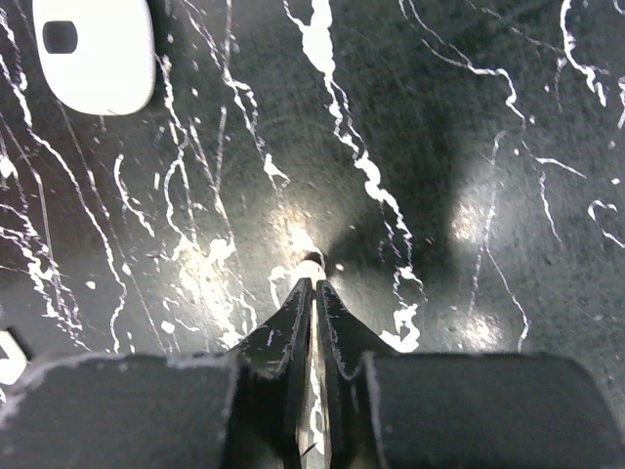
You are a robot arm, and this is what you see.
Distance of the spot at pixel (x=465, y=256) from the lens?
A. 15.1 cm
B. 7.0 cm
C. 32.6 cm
A
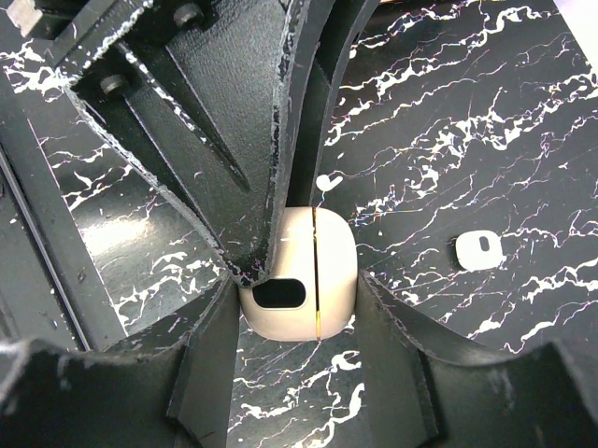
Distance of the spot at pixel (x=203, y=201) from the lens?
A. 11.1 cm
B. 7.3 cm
A
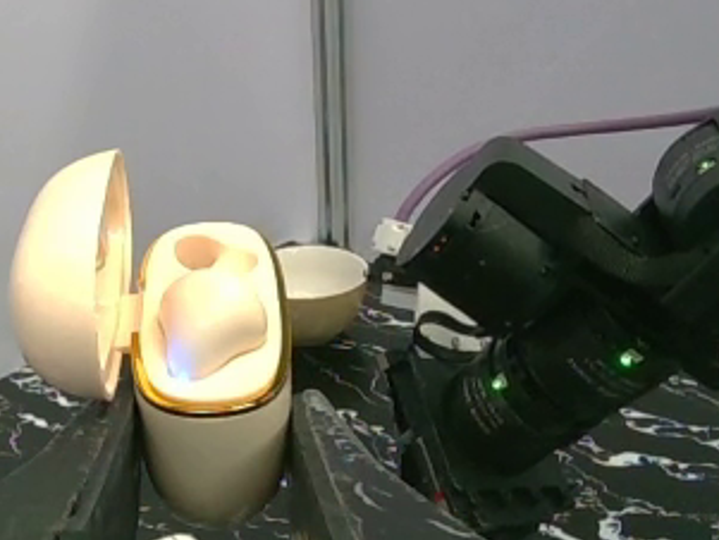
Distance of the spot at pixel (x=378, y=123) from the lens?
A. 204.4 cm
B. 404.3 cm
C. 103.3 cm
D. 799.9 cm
C
